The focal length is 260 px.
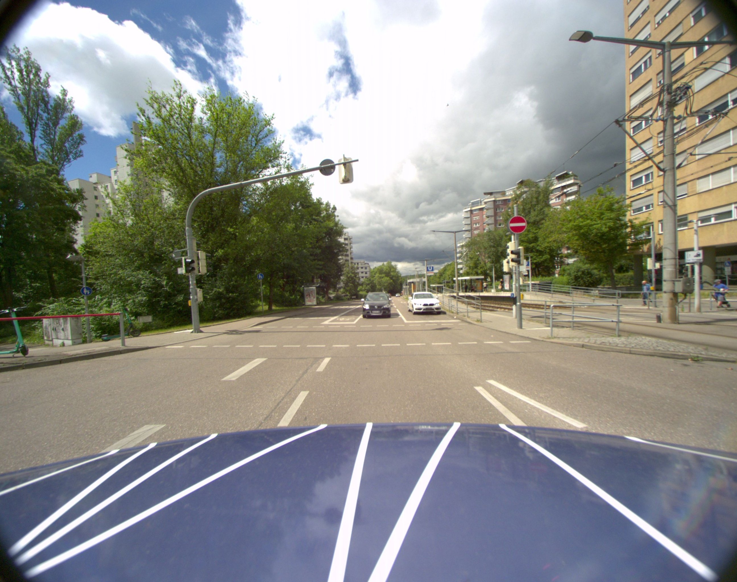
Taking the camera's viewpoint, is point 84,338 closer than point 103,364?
No

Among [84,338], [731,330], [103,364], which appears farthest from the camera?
[84,338]

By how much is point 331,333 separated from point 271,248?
41.6ft

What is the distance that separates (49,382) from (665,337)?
15.2 meters

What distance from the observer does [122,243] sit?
15.2 m

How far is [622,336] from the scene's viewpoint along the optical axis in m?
8.04

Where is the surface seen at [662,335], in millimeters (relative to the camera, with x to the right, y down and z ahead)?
(8786, 1256, 7778)

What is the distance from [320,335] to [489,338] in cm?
589

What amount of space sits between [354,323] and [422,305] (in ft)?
17.1

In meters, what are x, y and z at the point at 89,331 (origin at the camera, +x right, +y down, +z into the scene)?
(-15.11, 2.01, 13.96)

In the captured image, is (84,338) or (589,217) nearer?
(84,338)

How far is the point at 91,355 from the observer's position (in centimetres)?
695

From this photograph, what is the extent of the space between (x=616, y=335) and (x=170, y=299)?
20980 millimetres

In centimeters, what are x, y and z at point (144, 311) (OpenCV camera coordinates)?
(-1508, 118, 1729)

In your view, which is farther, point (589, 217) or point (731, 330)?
point (589, 217)

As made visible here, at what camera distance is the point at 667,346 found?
6.62 metres

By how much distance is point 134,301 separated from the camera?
534 inches

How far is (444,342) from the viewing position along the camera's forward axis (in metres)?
7.87

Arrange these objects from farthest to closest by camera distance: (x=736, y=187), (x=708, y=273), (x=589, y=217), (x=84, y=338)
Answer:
1. (x=589, y=217)
2. (x=708, y=273)
3. (x=736, y=187)
4. (x=84, y=338)

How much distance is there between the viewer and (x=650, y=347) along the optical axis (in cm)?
601

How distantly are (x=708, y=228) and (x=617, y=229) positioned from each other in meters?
5.77

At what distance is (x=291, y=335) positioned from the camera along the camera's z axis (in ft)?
33.0

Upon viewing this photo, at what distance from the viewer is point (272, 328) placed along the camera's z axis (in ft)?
39.9
